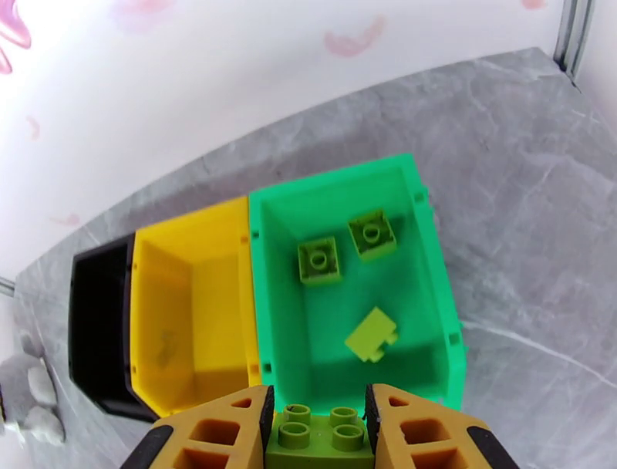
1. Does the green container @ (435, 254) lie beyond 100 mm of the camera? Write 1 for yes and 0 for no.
1
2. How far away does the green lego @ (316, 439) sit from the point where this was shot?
70 mm
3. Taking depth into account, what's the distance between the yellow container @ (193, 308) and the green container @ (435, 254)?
234 mm
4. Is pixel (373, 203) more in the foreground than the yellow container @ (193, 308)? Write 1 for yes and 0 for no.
1
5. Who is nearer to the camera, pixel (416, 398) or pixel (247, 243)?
pixel (416, 398)
